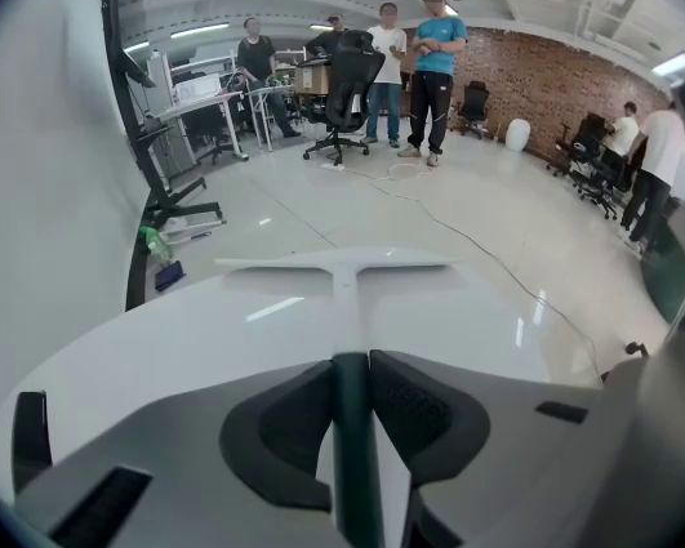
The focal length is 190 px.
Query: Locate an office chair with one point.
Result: <347, 92>
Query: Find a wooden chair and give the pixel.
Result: no wooden chair visible
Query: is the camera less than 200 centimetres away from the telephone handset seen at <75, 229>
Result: not in view
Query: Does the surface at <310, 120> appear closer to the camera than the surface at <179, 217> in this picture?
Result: nope
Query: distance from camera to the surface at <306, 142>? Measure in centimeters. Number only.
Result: 222.3
